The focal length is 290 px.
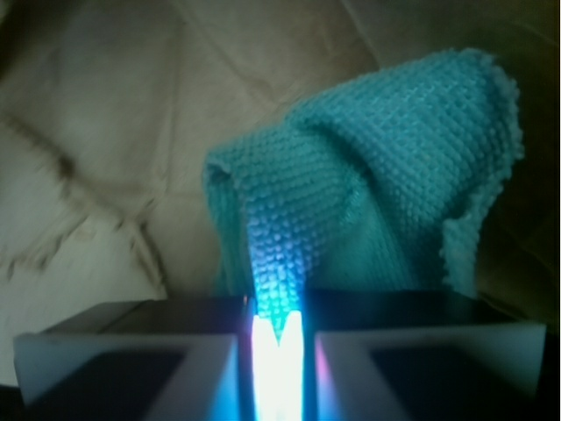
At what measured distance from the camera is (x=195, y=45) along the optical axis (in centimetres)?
7.8

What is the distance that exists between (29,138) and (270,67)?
6.9cm

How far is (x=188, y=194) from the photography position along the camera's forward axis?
81 mm

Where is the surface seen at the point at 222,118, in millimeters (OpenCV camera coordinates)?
(-13, -27, 82)

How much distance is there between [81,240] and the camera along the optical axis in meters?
0.076

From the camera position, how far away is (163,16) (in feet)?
0.248

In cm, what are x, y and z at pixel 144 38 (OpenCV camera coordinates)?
(-3.3, -4.8, 7.6)

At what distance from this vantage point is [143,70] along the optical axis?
0.252 feet

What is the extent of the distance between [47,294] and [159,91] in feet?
0.207

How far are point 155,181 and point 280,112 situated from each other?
0.131 ft

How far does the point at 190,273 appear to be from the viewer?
0.264 ft

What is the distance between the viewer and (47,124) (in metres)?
0.074

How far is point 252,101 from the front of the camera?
0.270 feet

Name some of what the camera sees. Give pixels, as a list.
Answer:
- blue cloth (368, 184)
